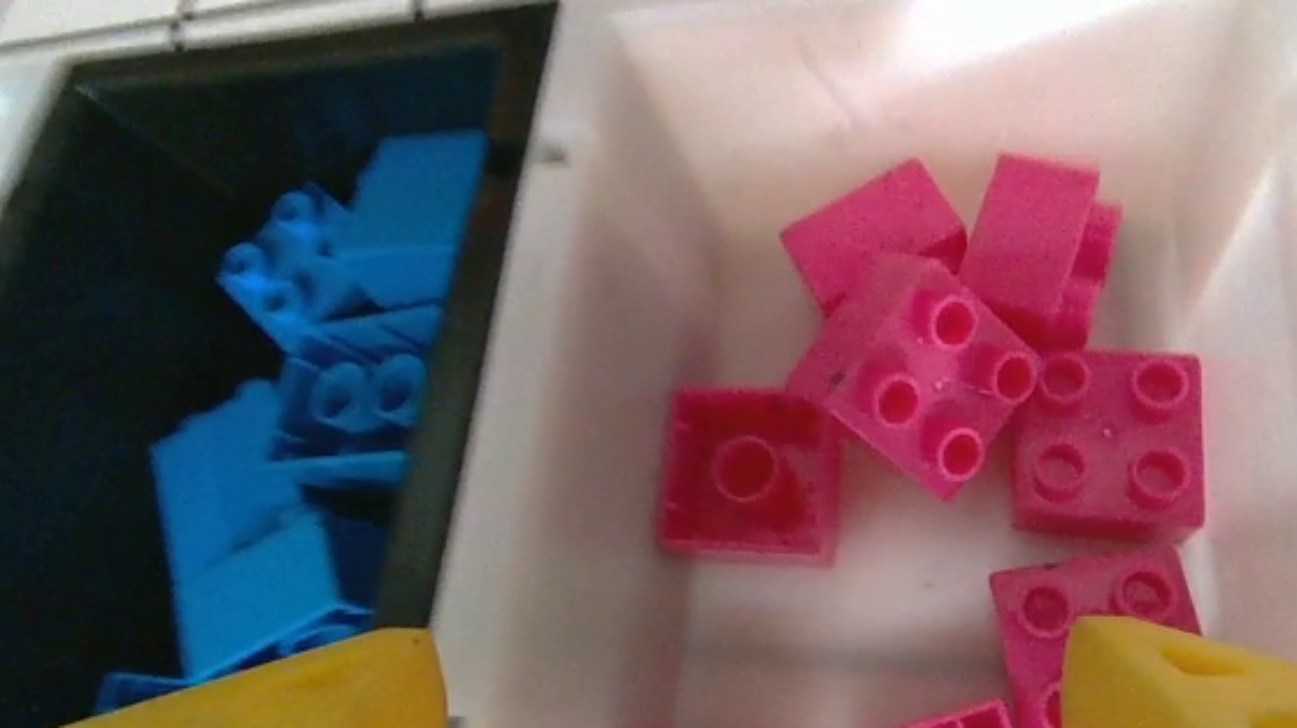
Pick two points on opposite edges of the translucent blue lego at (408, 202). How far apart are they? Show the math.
True span ≈ 3.6 cm
Opposite edges: (379, 302), (428, 135)
Span in the image = √((428 − 379)² + (302 − 135)²) = 174 px
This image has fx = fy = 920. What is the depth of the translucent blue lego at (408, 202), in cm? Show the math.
Depth = focal length × true span ÷ span in the image = 920 × 3.6 ÷ 174 = 19.0 cm
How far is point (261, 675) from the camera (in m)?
0.079
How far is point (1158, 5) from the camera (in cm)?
13.7
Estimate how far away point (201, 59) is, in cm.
18.6
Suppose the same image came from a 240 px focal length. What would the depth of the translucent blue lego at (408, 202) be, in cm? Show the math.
Depth = focal length × true span ÷ span in the image = 240 × 3.6 ÷ 174 = 5.0 cm
